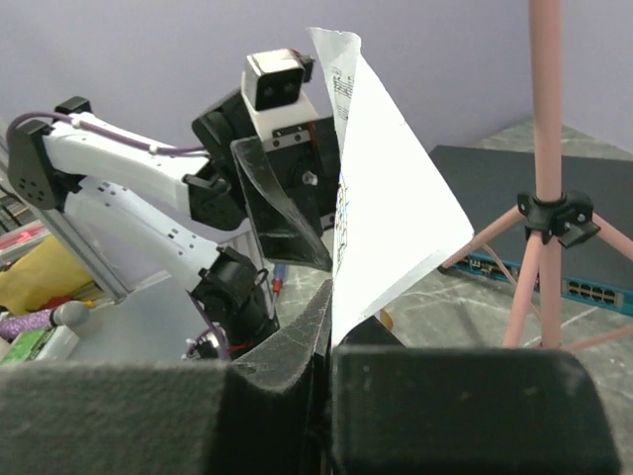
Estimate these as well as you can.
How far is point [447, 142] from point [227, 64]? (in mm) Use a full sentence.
The actual distance between point [447, 142] and point [227, 64] is close to 496 mm.
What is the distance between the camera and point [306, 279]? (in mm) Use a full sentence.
Along the camera's viewing axis, point [306, 279] is 768 mm out.
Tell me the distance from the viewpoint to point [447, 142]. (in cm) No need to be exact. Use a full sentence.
Looking through the camera, point [447, 142] is about 95 cm away.
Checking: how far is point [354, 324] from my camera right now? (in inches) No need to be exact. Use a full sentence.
The distance between the lens and point [354, 324] is 4 in.
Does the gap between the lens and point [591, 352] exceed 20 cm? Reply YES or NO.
YES
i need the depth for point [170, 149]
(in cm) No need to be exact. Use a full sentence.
Along the camera's viewing axis, point [170, 149] is 51 cm out.
